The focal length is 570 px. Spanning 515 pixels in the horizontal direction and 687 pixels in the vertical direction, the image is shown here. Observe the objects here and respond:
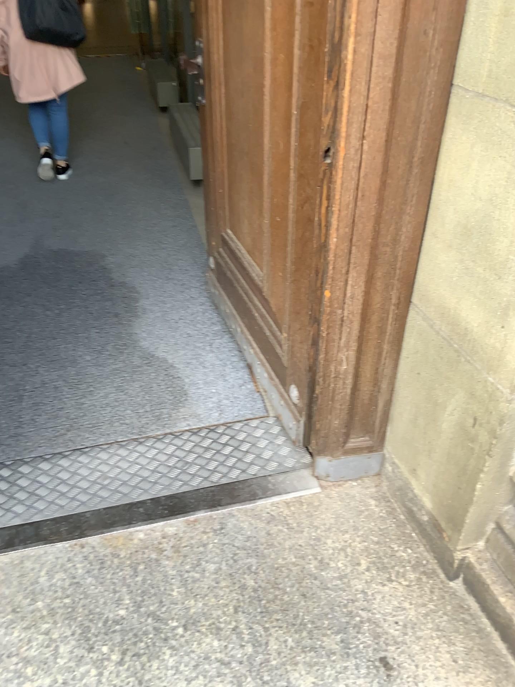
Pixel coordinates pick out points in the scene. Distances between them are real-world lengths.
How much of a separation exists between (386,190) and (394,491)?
90 cm

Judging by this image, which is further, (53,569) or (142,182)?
(142,182)

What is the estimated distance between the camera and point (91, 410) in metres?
2.11

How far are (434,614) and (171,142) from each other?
13.3ft

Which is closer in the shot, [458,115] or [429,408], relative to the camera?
[458,115]

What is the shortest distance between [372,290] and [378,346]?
182 millimetres

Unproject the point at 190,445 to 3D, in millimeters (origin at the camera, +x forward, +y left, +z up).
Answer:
(1939, 232, -354)

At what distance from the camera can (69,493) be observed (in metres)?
1.75

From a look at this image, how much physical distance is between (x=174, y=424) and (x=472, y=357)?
1.15m

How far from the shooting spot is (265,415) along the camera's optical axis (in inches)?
81.1

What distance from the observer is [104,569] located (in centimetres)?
152

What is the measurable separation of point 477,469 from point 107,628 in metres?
0.96

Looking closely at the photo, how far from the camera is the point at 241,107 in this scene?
5.67 feet

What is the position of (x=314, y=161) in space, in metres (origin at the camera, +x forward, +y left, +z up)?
(1.33, -0.13, 0.42)

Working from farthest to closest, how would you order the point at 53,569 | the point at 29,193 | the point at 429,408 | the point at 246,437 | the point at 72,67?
the point at 29,193 > the point at 72,67 > the point at 246,437 > the point at 53,569 > the point at 429,408

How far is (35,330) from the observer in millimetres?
2549

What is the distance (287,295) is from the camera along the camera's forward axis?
1673 mm

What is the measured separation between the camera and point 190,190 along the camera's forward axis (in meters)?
3.83

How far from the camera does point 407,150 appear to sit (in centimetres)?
120

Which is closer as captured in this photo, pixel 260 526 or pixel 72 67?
pixel 260 526

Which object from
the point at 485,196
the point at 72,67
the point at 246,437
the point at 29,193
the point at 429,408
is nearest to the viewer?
the point at 485,196

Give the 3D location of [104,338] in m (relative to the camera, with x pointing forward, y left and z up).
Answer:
(2.49, 0.68, 0.01)

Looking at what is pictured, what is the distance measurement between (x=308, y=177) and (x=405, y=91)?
0.31 m
